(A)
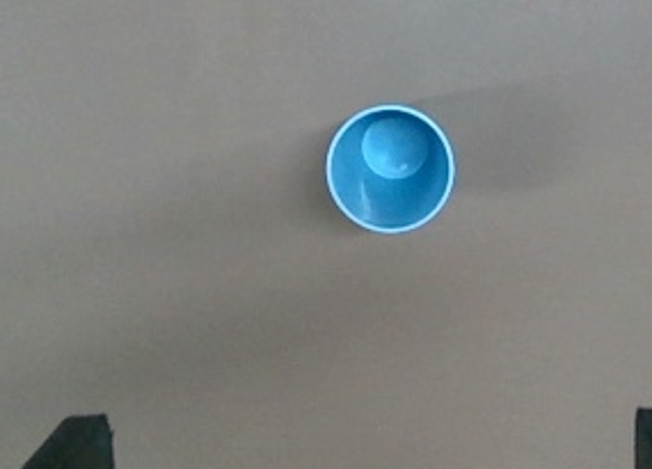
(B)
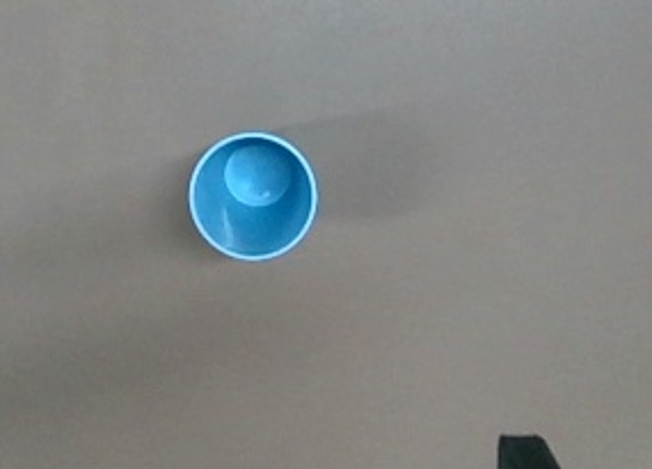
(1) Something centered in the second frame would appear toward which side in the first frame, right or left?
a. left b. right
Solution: b.
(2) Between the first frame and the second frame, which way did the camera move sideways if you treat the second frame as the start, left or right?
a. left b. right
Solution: a.
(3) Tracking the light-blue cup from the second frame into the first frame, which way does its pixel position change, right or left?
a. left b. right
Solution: b.
